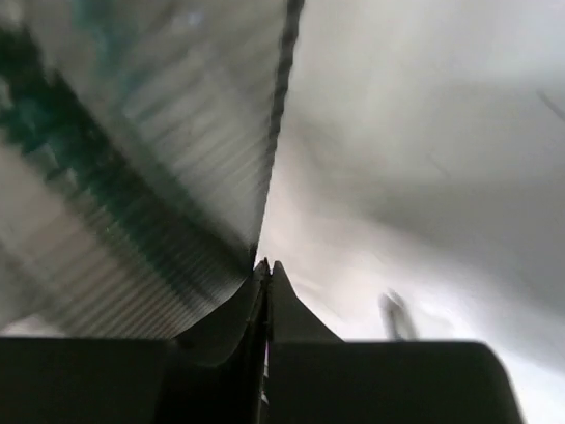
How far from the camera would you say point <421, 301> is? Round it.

Around 18 centimetres.

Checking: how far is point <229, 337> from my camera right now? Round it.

It's about 8 centimetres away.

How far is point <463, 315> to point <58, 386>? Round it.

The distance is about 16 centimetres.

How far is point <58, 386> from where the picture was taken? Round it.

Maybe 3 centimetres.

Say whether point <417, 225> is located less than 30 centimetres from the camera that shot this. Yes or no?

yes

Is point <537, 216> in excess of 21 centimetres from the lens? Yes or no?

no

